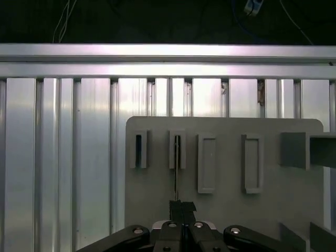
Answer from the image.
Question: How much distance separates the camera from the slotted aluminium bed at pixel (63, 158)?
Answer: Along the camera's viewing axis, the slotted aluminium bed at pixel (63, 158) is 22.0 centimeters out.

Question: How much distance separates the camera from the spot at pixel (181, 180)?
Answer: Along the camera's viewing axis, the spot at pixel (181, 180) is 21.4 centimeters out.

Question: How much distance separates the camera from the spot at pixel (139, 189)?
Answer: Along the camera's viewing axis, the spot at pixel (139, 189) is 21.3 centimeters out.

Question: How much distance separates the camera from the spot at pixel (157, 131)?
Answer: Along the camera's viewing axis, the spot at pixel (157, 131) is 21.5 centimeters out.

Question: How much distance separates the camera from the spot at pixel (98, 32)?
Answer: Along the camera's viewing axis, the spot at pixel (98, 32) is 102.6 centimeters out.

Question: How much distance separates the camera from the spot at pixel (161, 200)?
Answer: Along the camera's viewing axis, the spot at pixel (161, 200) is 21.3 centimeters out.

